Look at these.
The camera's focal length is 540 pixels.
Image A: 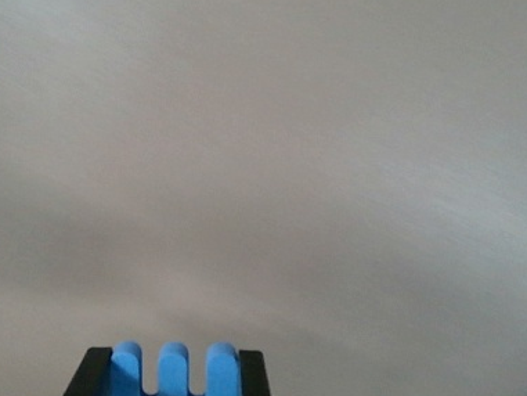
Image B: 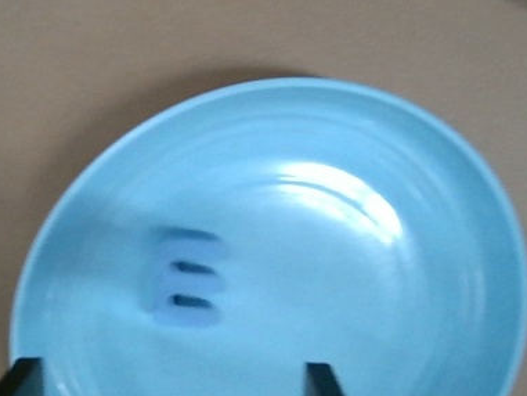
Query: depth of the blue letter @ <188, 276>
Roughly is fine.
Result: 20 centimeters
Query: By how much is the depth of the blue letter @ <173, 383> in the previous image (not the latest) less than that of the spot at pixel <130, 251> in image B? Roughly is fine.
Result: 6 centimeters
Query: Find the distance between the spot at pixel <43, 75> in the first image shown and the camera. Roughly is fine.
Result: 21 centimeters
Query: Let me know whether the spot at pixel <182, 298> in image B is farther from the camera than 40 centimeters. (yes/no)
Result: no
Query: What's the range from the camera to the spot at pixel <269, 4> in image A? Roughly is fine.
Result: 21 centimeters
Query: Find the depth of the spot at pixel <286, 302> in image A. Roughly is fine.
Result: 24 centimeters
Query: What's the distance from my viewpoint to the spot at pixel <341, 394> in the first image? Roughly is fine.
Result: 25 centimeters
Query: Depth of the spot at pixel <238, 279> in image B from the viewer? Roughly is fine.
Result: 21 centimeters
